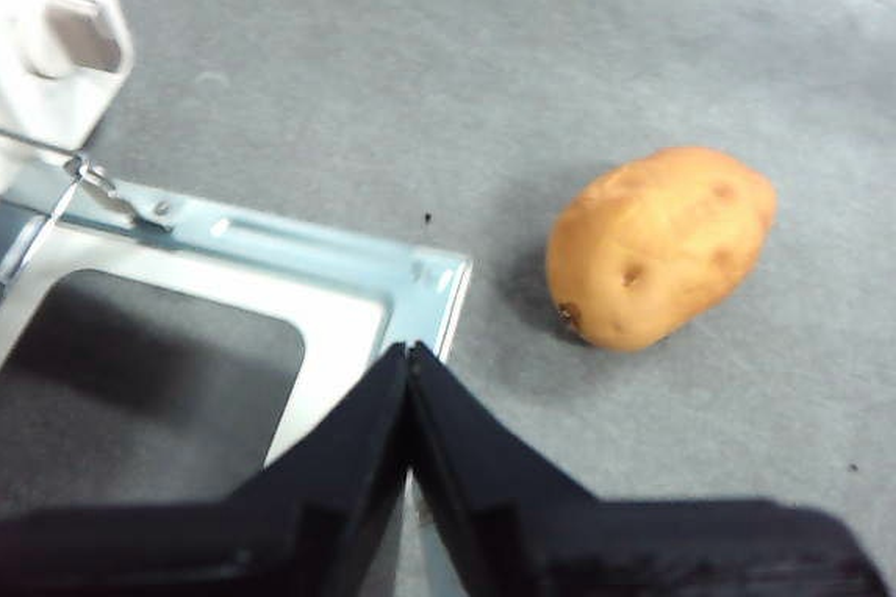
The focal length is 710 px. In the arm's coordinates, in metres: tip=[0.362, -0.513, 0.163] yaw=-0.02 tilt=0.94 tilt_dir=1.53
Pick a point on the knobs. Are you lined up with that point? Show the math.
Knobs: at (75, 33)
Where the gripper would land if lowered vertically: (400, 540)
Gap right in the image ≈ -0.110 m
Gap up in the image ≈ 0.141 m
Image right, in the arm's axes = (cos(yaw), sin(yaw)) = (cos(-0.02), sin(-0.02)) = (1.000, -0.020)
Image up, in the arm's axes = (-sin(yaw), cos(yaw)) = (0.020, 1.000)
Move = gap right * image right + gap up * image up = -0.110 * (1.000, -0.020) + 0.141 * (0.020, 1.000) = (-0.107, 0.143) m
Goal = tip + move = (0.362, -0.513) + (-0.107, 0.143) = (0.255, -0.370) m
Length of the move = sqrt((-0.107)^2 + 0.143^2) = 0.179 m
Lined up (within 0.02 m)? 0.179 >= 0.02, so no
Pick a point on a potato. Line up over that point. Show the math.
Potato: at (662, 247)
Where the gripper would land if lowered vertically: (400, 540)
Gap right in the image ≈ 0.089 m
Gap up in the image ≈ 0.084 m
Image right, in the arm's axes = (cos(yaw), sin(yaw)) = (cos(-0.02), sin(-0.02)) = (1.000, -0.020)
Image up, in the arm's axes = (-sin(yaw), cos(yaw)) = (0.020, 1.000)
Move = gap right * image right + gap up * image up = 0.089 * (1.000, -0.020) + 0.084 * (0.020, 1.000) = (0.091, 0.082) m
Goal = tip + move = (0.362, -0.513) + (0.091, 0.082) = (0.453, -0.431) m
Length of the move = sqrt(0.091^2 + 0.082^2) = 0.122 m
Lined up already (within 0.02 m)? 0.122 >= 0.02, so no
